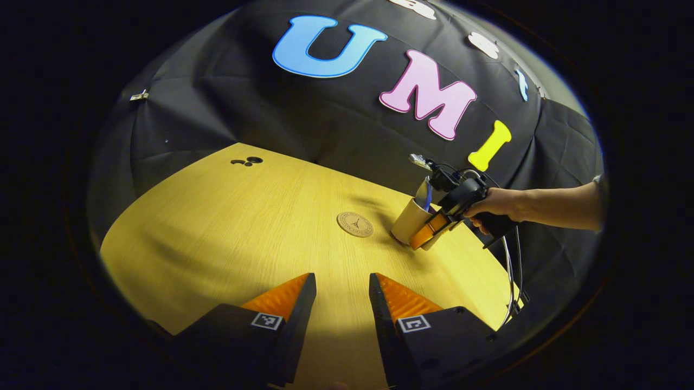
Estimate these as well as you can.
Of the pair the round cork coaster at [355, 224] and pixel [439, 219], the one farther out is the round cork coaster at [355, 224].
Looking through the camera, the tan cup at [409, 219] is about 37.9 centimetres away.
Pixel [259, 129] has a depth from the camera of 52.5 centimetres.
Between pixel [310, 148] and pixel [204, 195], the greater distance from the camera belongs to pixel [310, 148].
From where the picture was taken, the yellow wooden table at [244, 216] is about 27.7 centimetres away.
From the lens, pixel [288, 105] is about 47.3 centimetres away.
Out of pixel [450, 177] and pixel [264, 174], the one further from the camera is pixel [264, 174].
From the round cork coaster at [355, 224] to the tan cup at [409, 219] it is 12.6 centimetres.
